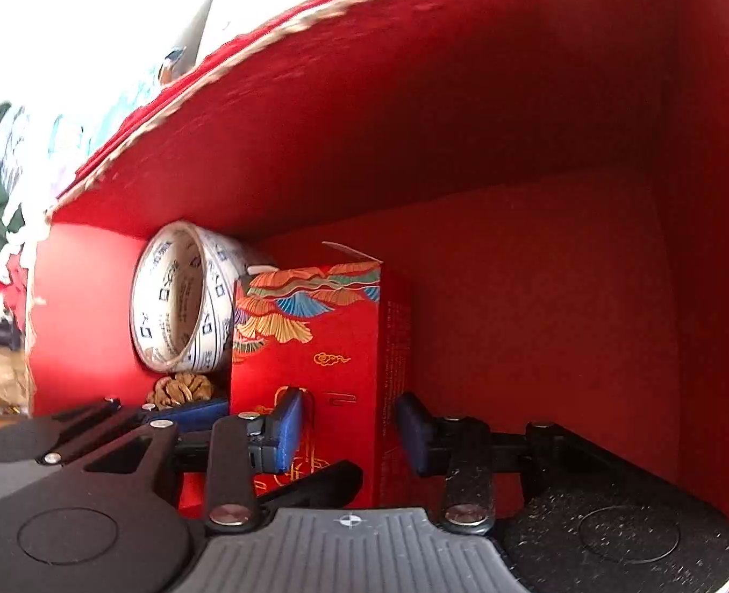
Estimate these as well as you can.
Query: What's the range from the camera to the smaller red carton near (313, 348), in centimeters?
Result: 15.4 centimeters.
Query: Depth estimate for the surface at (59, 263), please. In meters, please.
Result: 0.177 meters.
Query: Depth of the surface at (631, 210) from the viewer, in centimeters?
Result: 14.5 centimeters.
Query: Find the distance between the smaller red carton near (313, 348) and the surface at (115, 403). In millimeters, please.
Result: 107 millimeters.
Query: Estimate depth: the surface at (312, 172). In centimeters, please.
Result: 15.9 centimeters.
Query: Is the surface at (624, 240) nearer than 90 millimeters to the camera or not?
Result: No.
